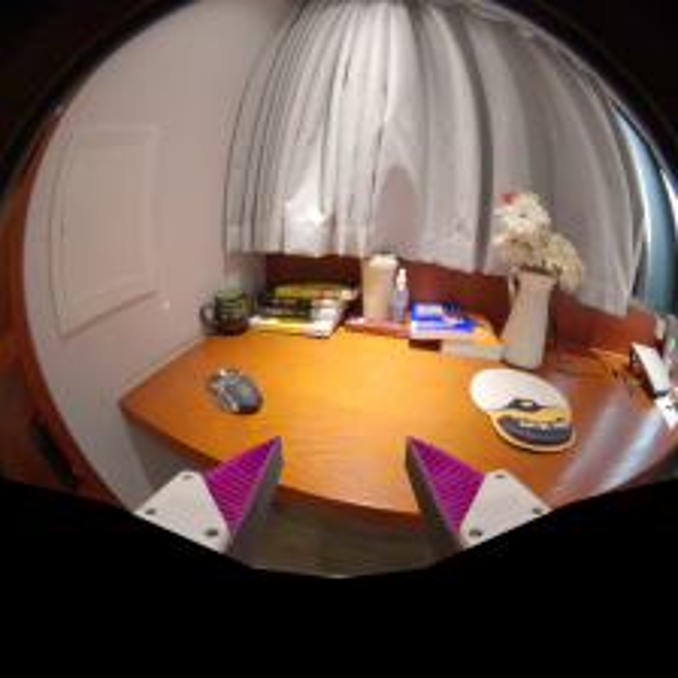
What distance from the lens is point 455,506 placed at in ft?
0.26

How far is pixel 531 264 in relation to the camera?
41.8cm

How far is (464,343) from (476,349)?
32mm

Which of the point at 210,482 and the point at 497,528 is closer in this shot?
the point at 497,528

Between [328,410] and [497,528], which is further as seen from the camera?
[328,410]

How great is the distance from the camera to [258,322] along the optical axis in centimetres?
65.9

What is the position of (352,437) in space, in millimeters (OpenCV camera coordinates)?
(17, 128, 325)

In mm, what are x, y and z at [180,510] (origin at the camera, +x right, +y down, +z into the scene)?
(-57, 62, 66)

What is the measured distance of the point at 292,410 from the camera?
37.6 cm

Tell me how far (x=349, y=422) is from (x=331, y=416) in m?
0.03

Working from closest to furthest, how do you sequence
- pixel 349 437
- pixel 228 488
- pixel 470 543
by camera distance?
1. pixel 470 543
2. pixel 228 488
3. pixel 349 437

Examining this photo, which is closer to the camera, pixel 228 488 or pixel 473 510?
pixel 473 510

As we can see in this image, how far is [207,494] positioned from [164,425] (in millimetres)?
319

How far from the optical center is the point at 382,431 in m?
0.34

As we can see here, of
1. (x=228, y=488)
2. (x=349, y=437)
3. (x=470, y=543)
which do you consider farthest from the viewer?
(x=349, y=437)

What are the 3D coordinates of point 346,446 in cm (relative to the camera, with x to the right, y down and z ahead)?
(0.9, 13.4, 31.1)

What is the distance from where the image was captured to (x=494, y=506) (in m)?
0.07

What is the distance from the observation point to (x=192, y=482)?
87 millimetres

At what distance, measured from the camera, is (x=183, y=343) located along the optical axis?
542mm

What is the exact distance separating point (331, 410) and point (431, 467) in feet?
0.89

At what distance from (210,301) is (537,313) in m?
0.77

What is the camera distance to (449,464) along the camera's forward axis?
0.12 metres

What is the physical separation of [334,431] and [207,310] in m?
0.47
